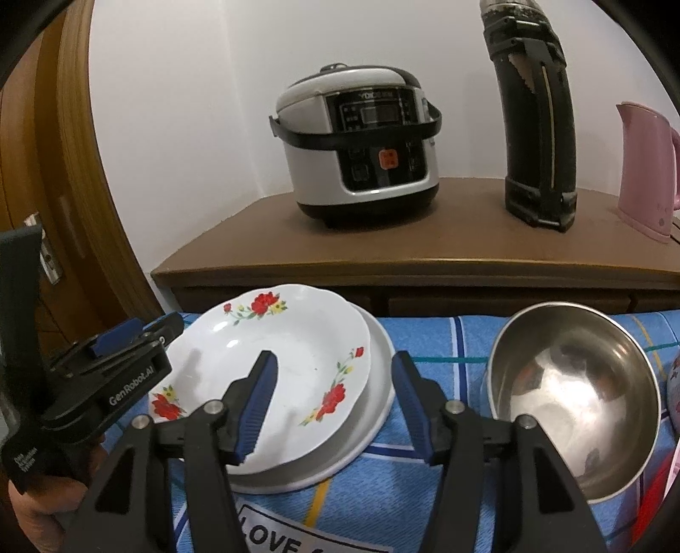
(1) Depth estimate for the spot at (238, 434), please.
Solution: roughly 2.6 inches
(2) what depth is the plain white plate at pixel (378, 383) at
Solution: roughly 6.9 inches
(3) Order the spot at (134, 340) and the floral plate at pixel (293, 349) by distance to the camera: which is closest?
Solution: the spot at (134, 340)
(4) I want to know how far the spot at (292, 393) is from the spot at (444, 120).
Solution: roughly 22.9 inches
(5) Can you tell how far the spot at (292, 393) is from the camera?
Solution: roughly 7.0 inches
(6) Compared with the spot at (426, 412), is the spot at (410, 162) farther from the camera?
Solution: yes
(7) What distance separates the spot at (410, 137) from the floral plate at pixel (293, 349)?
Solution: roughly 9.9 inches
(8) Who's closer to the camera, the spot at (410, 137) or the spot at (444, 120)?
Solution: the spot at (410, 137)
